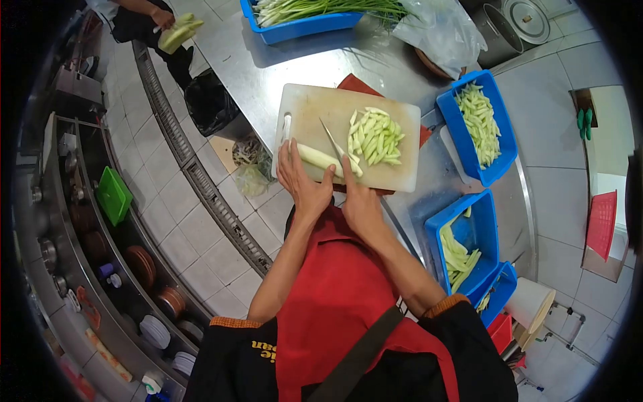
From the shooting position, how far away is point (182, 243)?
134.6 cm

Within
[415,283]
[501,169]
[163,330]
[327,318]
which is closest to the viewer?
[327,318]

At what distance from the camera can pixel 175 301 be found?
116.6 cm

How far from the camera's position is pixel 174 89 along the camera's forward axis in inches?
44.43

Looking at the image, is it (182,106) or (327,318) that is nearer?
(327,318)

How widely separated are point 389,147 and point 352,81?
0.19 meters

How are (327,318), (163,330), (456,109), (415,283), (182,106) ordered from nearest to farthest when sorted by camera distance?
(327,318), (415,283), (456,109), (163,330), (182,106)

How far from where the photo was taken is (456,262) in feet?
1.75

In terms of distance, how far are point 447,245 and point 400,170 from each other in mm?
275

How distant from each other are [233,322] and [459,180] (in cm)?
68.0

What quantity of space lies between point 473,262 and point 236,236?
58.49 inches

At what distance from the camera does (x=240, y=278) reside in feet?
4.72

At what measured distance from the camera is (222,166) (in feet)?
4.32

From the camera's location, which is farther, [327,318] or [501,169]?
[501,169]

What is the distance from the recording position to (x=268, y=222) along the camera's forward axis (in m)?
1.41

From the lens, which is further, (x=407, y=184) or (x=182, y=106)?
(x=182, y=106)

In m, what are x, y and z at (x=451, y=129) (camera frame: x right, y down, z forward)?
(0.348, -0.203, 0.480)

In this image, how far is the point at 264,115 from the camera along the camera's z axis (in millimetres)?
438

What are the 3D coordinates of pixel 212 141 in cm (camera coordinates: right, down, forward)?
(-83.4, -43.5, 127.4)

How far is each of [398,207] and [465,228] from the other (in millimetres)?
266

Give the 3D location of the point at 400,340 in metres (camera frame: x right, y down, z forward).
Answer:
(0.085, 0.162, 0.191)

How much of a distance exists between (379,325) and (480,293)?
1.675 ft

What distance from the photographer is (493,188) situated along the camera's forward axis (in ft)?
2.19
